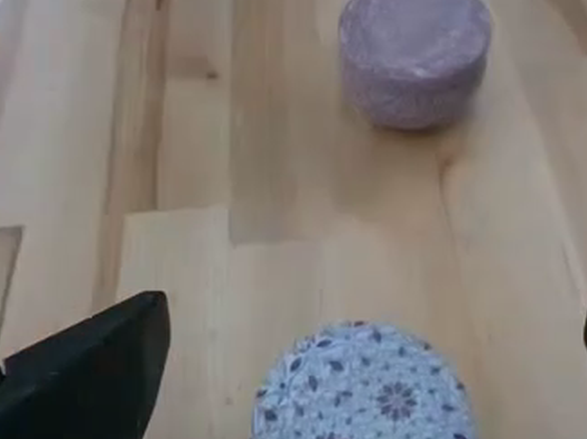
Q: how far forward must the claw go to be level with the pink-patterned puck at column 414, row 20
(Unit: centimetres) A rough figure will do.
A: 15 cm
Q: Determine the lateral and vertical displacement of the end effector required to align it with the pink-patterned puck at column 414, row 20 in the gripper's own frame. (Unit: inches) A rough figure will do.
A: 1 in right, then 2 in up
